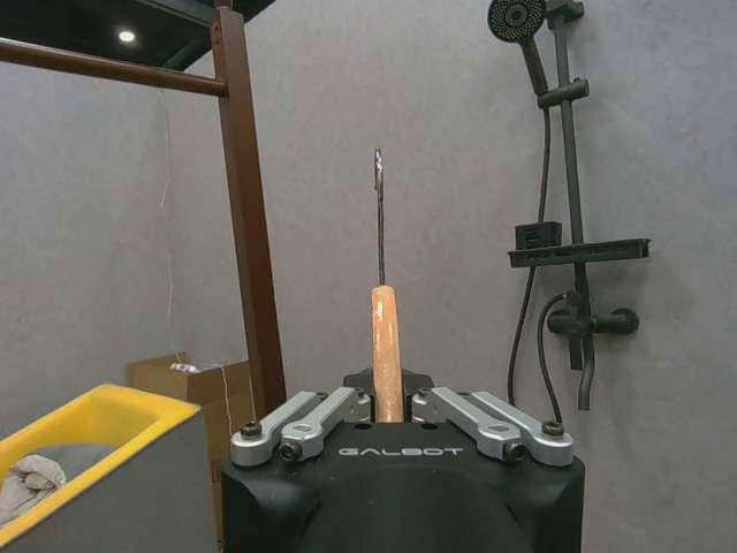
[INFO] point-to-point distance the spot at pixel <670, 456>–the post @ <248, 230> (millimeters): 1030
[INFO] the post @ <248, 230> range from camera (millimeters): 641
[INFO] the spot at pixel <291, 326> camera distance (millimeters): 1833
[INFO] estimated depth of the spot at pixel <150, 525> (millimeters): 1330
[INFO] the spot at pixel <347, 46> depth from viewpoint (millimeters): 1517
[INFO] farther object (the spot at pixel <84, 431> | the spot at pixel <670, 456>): spot at pixel <84, 431>
